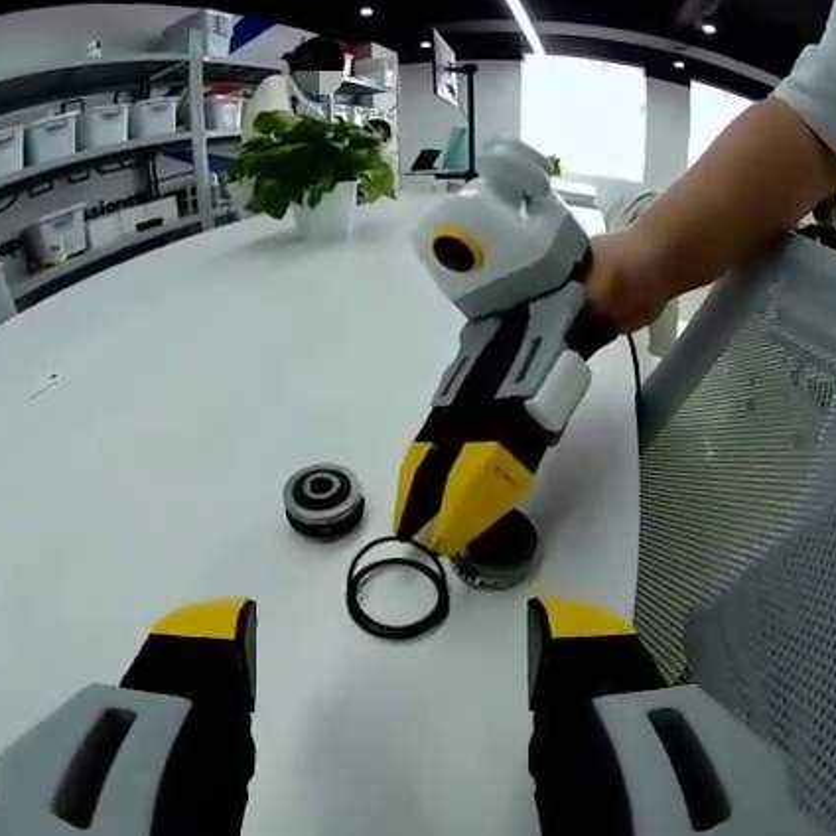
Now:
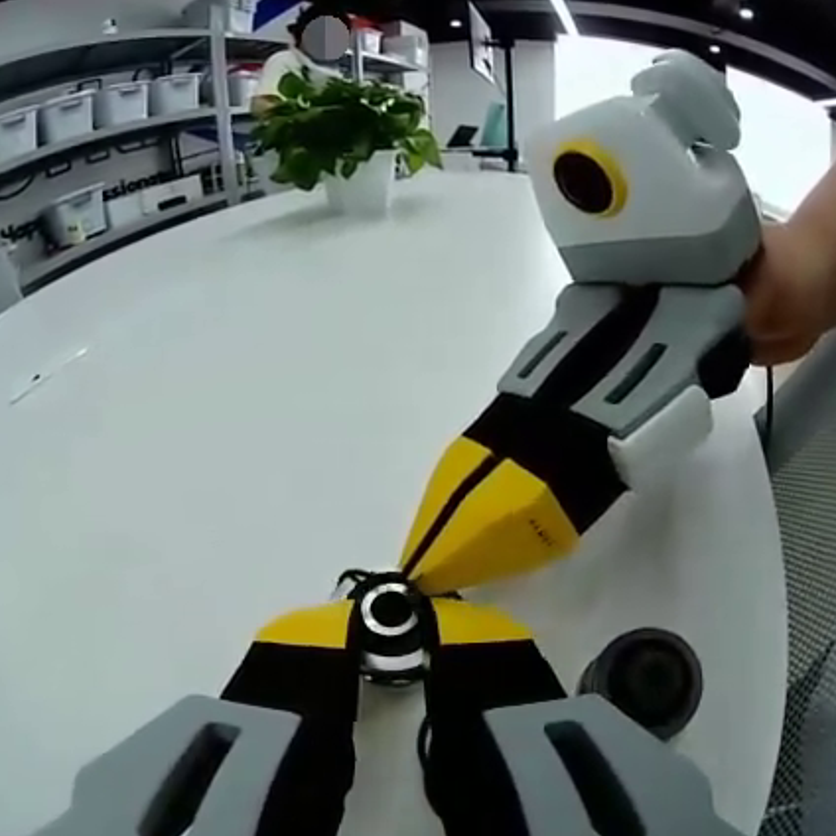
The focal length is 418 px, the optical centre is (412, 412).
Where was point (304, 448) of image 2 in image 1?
[275, 413]
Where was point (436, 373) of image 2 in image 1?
[372, 364]
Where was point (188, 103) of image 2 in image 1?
[166, 126]
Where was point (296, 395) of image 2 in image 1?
[270, 381]
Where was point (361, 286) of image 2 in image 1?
[321, 303]
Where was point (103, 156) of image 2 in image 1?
[84, 177]
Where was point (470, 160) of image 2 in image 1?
[433, 182]
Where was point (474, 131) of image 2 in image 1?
[437, 154]
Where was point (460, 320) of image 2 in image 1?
[396, 327]
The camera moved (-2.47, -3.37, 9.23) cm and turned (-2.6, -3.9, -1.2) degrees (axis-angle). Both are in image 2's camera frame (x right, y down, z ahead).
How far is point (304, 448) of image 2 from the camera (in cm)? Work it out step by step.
In image 1: (275, 413)
Lens distortion: small
Corrected for the turn = (275, 413) rotated by (2.6, 3.9, 1.2) degrees = (306, 392)
Parallax in y = 392 - 448 = -56 px
Pixels from centre = 392 - 412 = -20 px
Depth = (focal length * move down - pixels from centre * move ahead) / parallax = (418 * (-3.37) - (-20) * 9.23) / (-56) = (-1408.66 - (-184.6)) / (-56) = -1224.06 / (-56) = 21.9 cm
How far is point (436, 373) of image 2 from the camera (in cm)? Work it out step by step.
In image 1: (372, 364)
Lens distortion: small
Corrected for the turn = (372, 364) rotated by (2.6, 3.9, 1.2) degrees = (402, 344)
Parallax in x = 402 - 436 = -34 px
Pixels from centre = 402 - 412 = -10 px
Depth = (focal length * move right - pixels from centre * move ahead) / parallax = (418 * (-2.47) - (-10) * 9.23) / (-34) = (-1032.46 - (-92.3)) / (-34) = -940.16 / (-34) = 27.7 cm
